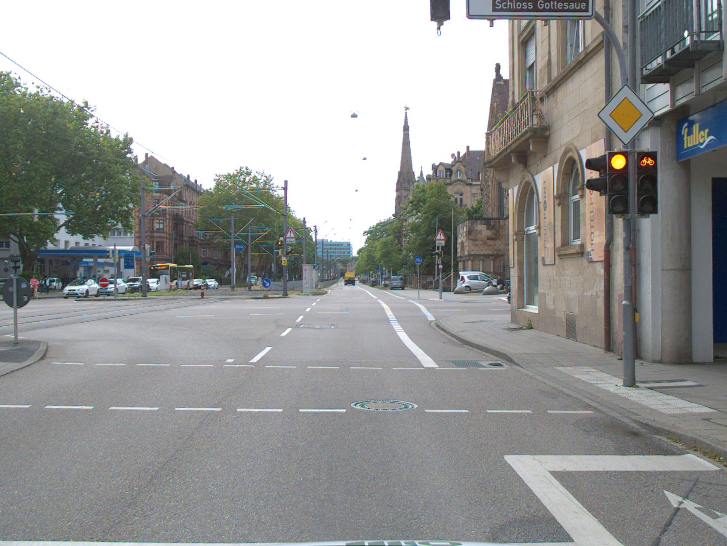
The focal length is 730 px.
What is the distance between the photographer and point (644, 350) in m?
12.6

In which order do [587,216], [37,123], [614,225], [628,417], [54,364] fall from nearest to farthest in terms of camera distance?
[628,417], [54,364], [614,225], [587,216], [37,123]

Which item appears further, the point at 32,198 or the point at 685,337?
the point at 32,198

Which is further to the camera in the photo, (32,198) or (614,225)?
(32,198)

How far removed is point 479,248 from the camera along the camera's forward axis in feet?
237

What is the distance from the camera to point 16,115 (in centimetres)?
6435

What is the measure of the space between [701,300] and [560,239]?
4.80m

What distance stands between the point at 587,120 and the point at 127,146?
237ft

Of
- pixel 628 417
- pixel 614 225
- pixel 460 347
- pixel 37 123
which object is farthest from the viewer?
pixel 37 123

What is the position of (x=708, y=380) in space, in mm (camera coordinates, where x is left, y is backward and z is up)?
(-4791, -10205, -1424)

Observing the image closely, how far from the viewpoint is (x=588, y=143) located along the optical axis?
14.8 m

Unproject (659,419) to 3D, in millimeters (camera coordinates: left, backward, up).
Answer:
(-3056, -7583, -1439)

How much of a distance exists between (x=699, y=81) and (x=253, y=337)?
36.3 feet

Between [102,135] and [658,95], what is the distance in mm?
70052

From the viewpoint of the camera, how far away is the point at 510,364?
42.0 feet

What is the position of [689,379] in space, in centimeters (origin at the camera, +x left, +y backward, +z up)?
(-461, -1036, -143)

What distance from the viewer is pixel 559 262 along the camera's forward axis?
17.1 metres

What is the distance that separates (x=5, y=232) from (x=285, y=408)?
74853mm

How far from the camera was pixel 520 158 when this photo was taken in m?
19.8

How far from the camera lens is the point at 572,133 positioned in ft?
52.3

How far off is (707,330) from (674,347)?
27.1 inches

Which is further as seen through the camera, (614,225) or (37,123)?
(37,123)

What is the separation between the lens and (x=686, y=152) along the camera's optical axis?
1181cm
